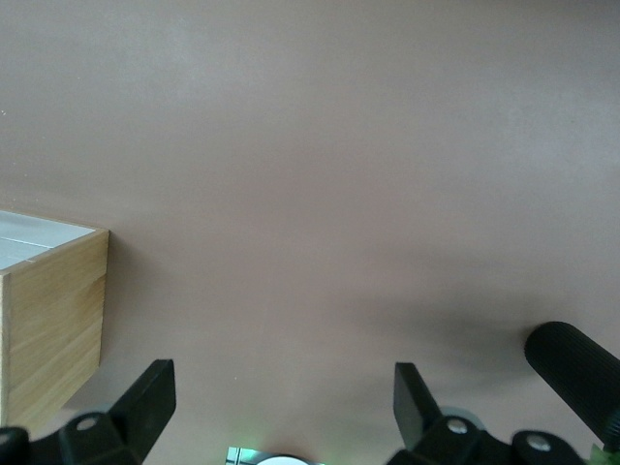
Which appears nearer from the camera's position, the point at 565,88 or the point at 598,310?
the point at 565,88

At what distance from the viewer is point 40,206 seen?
1.895 feet

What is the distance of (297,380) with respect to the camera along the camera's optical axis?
2.132 ft

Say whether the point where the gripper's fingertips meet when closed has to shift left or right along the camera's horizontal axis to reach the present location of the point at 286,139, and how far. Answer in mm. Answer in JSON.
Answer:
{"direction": "left", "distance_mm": 28}

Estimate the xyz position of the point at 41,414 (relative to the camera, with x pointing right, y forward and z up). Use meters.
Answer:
(-0.361, 0.494, -0.240)

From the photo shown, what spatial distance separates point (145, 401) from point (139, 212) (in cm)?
51.0

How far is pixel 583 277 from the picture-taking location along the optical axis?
597mm

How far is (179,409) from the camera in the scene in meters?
0.67

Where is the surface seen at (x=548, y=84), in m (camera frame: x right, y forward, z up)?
(0.335, 0.526, 0.211)

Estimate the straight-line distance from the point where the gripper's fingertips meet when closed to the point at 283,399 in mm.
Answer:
550

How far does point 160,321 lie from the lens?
0.62m

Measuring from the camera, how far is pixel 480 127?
21.31 inches

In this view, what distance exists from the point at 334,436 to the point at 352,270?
32.1cm

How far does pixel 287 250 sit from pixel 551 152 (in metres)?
0.42

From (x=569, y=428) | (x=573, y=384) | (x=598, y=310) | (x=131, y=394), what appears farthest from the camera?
(x=569, y=428)

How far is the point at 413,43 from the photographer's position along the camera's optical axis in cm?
51.5

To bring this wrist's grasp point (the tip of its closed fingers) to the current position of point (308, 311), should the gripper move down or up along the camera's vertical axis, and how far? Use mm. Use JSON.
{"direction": "down", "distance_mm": 68}

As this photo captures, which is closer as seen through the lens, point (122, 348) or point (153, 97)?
point (153, 97)

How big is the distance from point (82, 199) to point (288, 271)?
0.34 meters

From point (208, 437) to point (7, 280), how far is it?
45.5 cm

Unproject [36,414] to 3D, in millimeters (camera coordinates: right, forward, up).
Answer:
(-360, 484, -235)

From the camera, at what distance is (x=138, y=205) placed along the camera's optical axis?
0.58 metres

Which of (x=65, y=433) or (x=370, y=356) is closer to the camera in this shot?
(x=65, y=433)

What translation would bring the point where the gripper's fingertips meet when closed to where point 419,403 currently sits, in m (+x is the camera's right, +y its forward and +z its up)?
(0.044, -0.047, 0.007)

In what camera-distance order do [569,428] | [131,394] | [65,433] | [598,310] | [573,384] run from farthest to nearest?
[569,428] > [598,310] > [573,384] > [131,394] > [65,433]

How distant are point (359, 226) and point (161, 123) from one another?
0.33m

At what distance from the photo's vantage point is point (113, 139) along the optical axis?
0.55 metres
